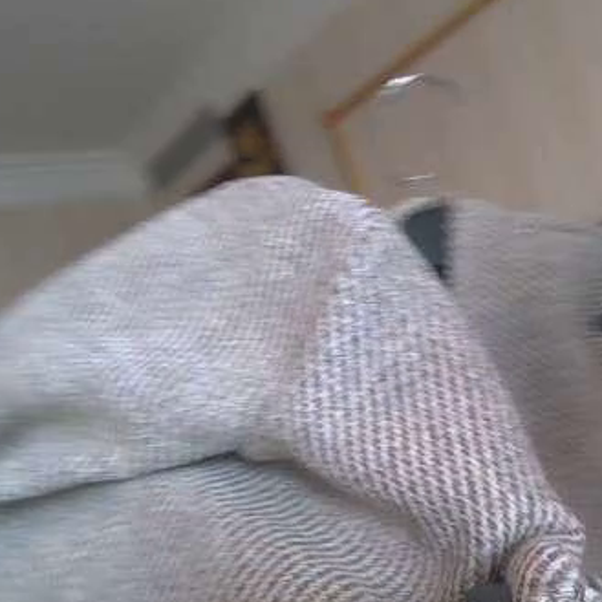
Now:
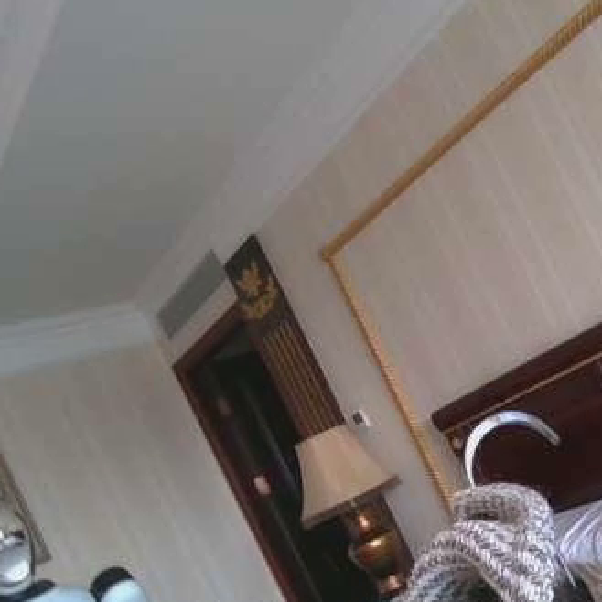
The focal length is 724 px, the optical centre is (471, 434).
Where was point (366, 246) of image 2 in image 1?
[373, 115]
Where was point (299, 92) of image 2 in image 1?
out of view
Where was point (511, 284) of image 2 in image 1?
[518, 173]
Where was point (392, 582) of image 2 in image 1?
hidden
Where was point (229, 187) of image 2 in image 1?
[234, 33]
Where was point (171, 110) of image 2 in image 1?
out of view
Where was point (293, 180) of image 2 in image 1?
[303, 33]
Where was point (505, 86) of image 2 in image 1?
out of view
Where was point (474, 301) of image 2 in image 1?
[478, 186]
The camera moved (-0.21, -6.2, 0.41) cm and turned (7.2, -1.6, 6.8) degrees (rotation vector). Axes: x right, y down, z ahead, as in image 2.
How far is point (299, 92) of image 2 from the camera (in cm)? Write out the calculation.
In image 1: out of view, so can't triangulate
Depth by eye: about 271.9 cm
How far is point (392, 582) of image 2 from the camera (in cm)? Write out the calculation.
In image 1: hidden, so can't triangulate
Depth by eye: about 294.4 cm
